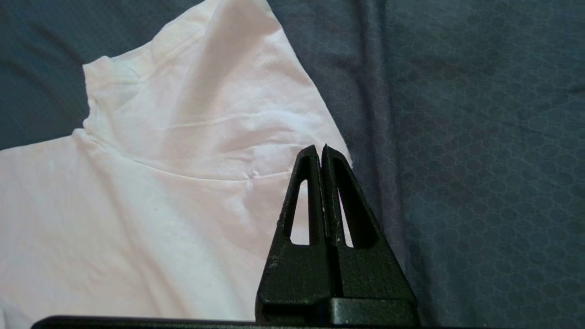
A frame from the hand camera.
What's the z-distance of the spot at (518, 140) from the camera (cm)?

15.5

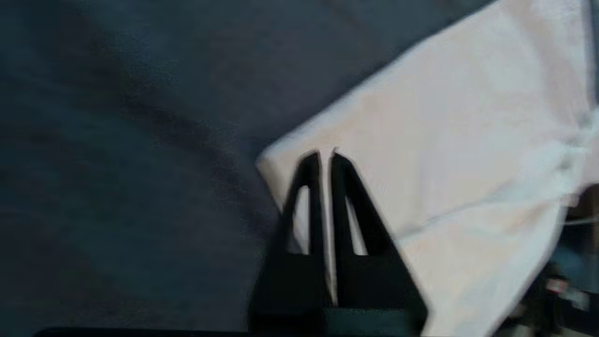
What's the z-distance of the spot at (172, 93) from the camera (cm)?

12.1

